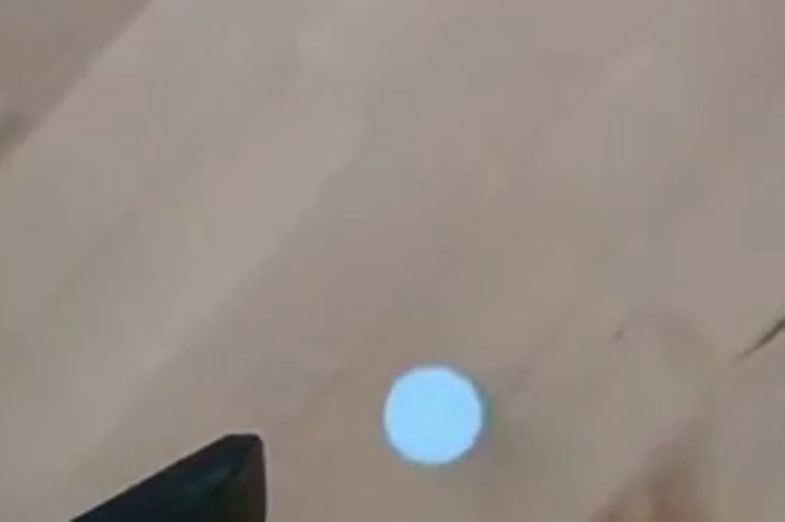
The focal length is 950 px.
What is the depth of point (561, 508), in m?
0.312
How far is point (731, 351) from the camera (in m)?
0.309
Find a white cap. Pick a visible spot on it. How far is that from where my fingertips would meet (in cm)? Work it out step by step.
Where the fingertips would meet: at (533, 485), depth ~ 11.0 cm
White cap: at (433, 400), depth ~ 25.7 cm
Ahead = object depth - fingertip depth = 25.7 - 11.0 = 14.7 cm
Right of the fingertips ~ -1.4 cm
Down from the fingertips ~ 0.3 cm
Distance = sqrt(ahead**2 + right**2 + down**2) = sqrt(14.7**2 + (-1.4)**2 + 0.3**2) = 14.8 cm
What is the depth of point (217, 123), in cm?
33.3
